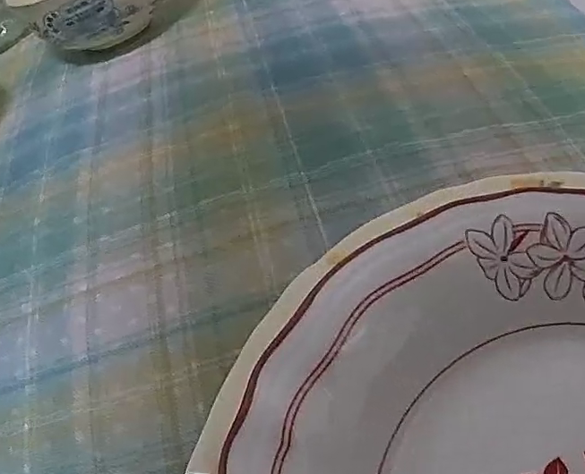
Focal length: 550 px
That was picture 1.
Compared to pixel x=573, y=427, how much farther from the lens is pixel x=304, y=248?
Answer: Approx. 9.2 cm.
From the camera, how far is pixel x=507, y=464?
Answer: Approx. 12.1 cm.
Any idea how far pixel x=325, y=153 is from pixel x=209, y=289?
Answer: Approx. 8.3 cm.
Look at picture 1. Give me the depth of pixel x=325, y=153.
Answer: Approx. 24.8 cm.
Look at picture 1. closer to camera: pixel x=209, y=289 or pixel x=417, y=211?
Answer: Pixel x=417, y=211.
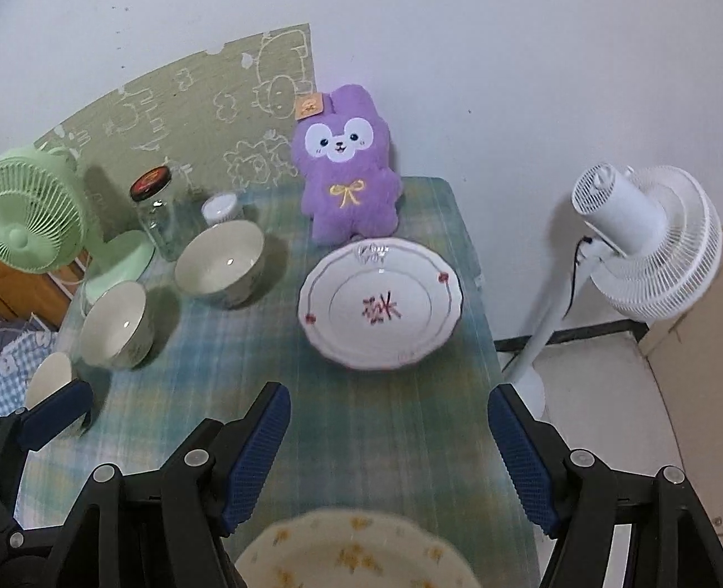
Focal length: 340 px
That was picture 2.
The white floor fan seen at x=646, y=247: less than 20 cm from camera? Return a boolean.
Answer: False
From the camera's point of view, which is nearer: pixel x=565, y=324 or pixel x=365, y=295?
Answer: Pixel x=365, y=295.
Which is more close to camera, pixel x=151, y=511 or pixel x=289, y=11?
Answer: Pixel x=151, y=511.
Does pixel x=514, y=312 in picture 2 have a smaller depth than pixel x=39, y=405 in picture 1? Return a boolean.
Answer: False
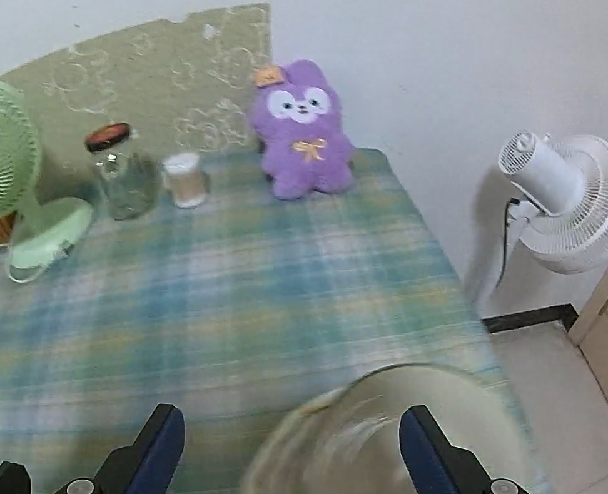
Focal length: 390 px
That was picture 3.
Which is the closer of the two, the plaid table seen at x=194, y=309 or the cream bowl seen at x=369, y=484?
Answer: The cream bowl.
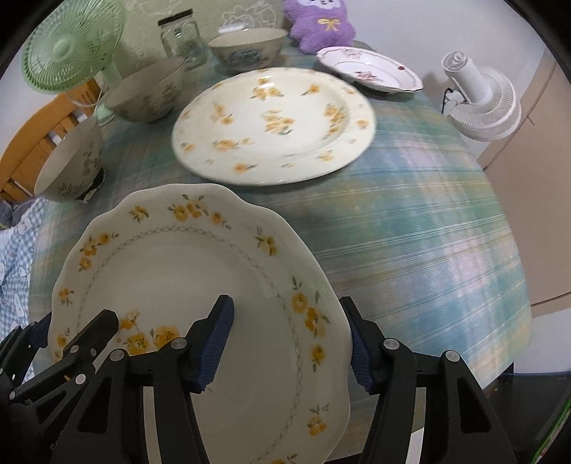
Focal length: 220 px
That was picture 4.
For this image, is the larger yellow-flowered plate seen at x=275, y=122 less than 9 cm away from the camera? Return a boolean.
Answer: False
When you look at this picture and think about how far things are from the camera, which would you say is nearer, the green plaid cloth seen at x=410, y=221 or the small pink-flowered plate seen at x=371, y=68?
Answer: The green plaid cloth.
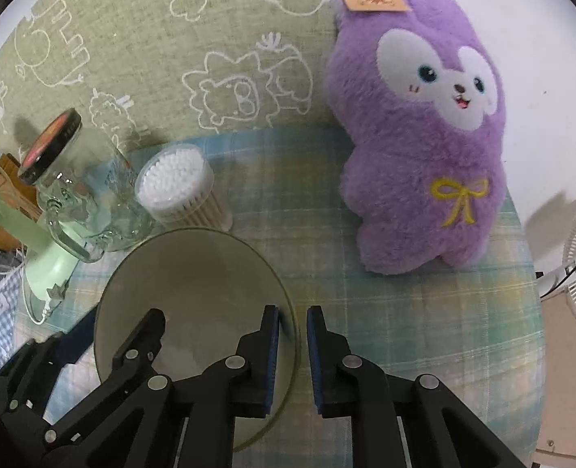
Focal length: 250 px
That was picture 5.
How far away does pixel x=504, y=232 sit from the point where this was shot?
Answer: Approx. 18.1 cm.
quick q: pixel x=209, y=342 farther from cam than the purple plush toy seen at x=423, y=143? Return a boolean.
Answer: True
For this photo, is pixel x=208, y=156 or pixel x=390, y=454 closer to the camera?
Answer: Pixel x=390, y=454.
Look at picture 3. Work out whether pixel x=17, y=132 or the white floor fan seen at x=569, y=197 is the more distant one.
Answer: The white floor fan seen at x=569, y=197.
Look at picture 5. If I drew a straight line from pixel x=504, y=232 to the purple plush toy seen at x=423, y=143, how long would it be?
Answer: Approx. 16.4 cm.
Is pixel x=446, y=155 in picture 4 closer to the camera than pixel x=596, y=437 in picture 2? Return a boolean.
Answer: True
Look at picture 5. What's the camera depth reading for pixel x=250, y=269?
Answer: Approx. 13.1 cm.
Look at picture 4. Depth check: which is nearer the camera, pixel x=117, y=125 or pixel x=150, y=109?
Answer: Pixel x=150, y=109.
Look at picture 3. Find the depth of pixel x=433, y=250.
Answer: Approx. 48.1 cm.
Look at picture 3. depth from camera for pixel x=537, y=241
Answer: Approx. 64.4 cm.
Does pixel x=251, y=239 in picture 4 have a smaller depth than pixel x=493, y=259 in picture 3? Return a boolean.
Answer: True
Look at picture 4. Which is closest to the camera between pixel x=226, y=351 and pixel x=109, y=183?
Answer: Pixel x=226, y=351.
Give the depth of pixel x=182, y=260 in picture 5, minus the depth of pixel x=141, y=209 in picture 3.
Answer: -42.5 cm.
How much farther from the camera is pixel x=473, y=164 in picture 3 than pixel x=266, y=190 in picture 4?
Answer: 57.8 cm.
